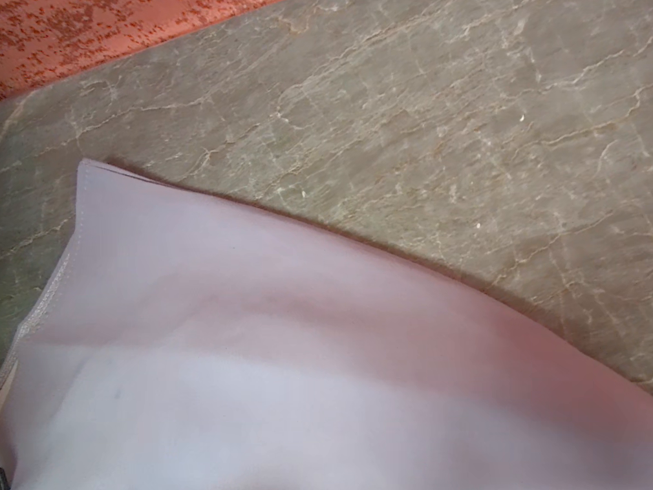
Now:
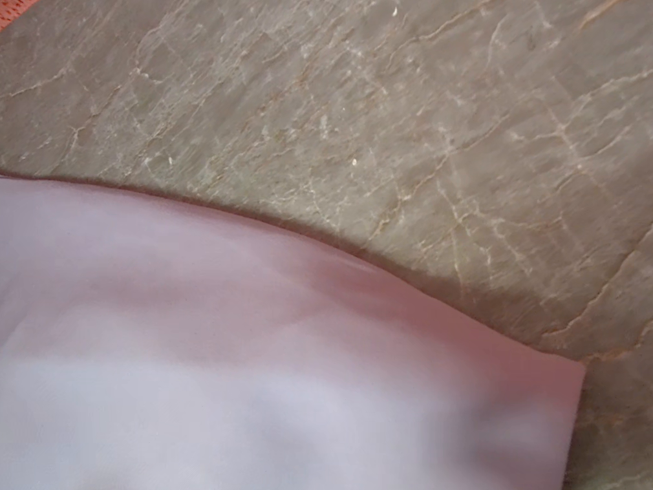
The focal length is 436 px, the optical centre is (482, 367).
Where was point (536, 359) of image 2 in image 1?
[626, 401]
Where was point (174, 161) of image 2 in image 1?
[307, 195]
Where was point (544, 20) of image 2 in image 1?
[644, 150]
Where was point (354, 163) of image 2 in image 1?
[478, 226]
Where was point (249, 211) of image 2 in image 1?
[378, 248]
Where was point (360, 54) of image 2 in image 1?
[489, 144]
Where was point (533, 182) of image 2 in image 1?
[629, 267]
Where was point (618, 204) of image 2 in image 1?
out of view
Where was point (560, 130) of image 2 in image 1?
out of view
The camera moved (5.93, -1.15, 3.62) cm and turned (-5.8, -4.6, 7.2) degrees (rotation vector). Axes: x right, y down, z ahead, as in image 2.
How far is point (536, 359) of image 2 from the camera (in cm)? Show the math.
In image 1: (626, 401)
Lens distortion: small
Corrected for the turn = (626, 401) rotated by (5.8, 4.6, -7.2) degrees = (666, 336)
Disparity in x = 666 − 536 = 130 px
Pixels from centre = 666 − 482 = 184 px
Depth = (focal length × move right − pixels from centre × move ahead) ÷ disparity = (436 × 5.93 − 184 × 3.62) ÷ 130 = (2585.48 − 666.08) ÷ 130 = 1919.4 ÷ 130 = 14.8 cm
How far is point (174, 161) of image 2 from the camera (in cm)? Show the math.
In image 1: (307, 195)
Lens distortion: small, but non-square pixels can throw off triangulation
Depth ≈ 21.7 cm
